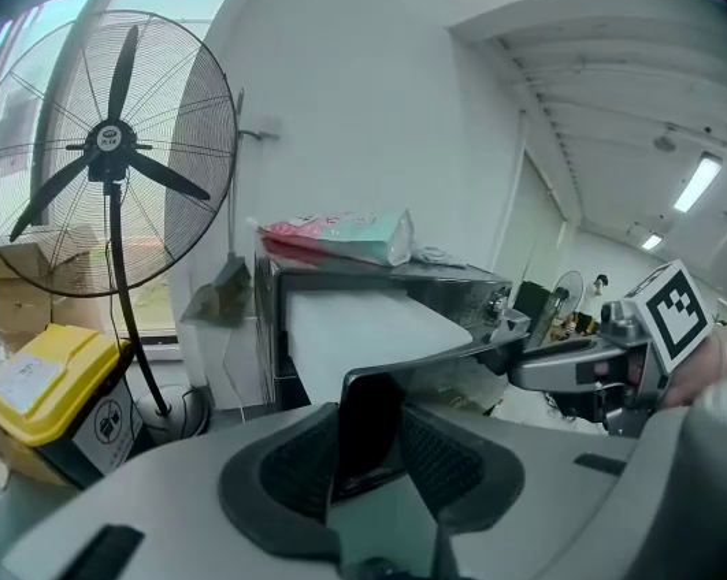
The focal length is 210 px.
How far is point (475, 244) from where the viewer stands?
1621 mm

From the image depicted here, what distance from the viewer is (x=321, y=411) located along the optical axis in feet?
0.267

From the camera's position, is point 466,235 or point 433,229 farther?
point 466,235

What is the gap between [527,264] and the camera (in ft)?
9.585

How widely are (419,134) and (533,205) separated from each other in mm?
2508

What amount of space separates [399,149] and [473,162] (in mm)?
697

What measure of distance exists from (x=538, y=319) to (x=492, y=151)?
1888mm

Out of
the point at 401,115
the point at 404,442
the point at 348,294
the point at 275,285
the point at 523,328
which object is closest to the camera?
the point at 404,442

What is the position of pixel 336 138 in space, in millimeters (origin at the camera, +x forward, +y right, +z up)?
(804, -119, 667)

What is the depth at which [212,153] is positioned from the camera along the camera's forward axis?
508 millimetres

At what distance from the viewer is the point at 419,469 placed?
6.9 cm

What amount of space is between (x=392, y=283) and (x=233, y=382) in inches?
34.09

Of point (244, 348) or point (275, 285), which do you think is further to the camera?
point (244, 348)

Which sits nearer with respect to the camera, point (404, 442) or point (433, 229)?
point (404, 442)

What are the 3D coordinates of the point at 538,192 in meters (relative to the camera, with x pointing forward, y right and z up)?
(2.349, 2.528, 1.472)

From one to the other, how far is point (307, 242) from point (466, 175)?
4.822 ft

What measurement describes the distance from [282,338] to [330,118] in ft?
3.151

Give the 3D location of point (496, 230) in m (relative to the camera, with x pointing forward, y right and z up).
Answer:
(1.742, 1.250, 0.581)

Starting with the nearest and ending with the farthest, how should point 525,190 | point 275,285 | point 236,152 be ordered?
point 275,285 → point 236,152 → point 525,190

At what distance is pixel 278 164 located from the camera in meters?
0.737

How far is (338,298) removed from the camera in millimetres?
233

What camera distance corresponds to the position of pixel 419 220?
47.65 inches

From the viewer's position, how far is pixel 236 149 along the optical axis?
1.803 feet
